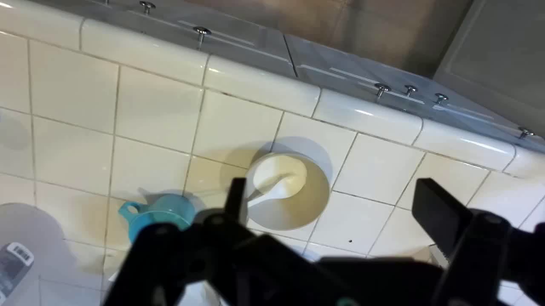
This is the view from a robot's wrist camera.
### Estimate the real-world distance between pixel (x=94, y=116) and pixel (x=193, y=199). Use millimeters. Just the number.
187

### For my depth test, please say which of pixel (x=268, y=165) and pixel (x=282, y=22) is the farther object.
pixel (x=282, y=22)

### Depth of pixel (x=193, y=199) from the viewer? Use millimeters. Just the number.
500

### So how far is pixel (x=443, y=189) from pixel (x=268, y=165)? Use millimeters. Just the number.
318

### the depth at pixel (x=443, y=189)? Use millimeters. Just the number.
140

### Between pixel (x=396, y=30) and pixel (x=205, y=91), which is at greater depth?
pixel (x=396, y=30)

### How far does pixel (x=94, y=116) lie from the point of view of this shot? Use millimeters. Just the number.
435

